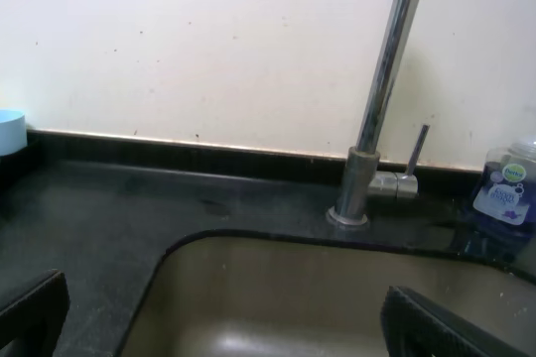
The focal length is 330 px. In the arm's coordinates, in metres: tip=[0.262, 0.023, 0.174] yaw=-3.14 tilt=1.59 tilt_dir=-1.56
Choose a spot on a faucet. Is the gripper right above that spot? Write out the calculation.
Faucet: pixel (366, 181)
Going straight down, the gripper lands: below the image
Error right in the image ≈ 0.173 m
Error up in the image ≈ 0.291 m
Image right, in the arm's axes = (cos(yaw), sin(yaw)) = (cos(-3.14), sin(-3.14)) = (-1.000, -0.002)
Image up, in the arm's axes = (-sin(yaw), cos(yaw)) = (0.002, -1.000)
Move = error right * image right + error up * image up = 0.173 * (-1.000, -0.002) + 0.291 * (0.002, -1.000) = (-0.172, -0.291) m
Goal = tip + move = (0.262, 0.023) + (-0.172, -0.291) = (0.090, -0.268) m
Distance to move = sqrt((-0.172)^2 + (-0.291)^2) = 0.338 m
Lined up (within 0.02 m)? 0.338 >= 0.02, so no
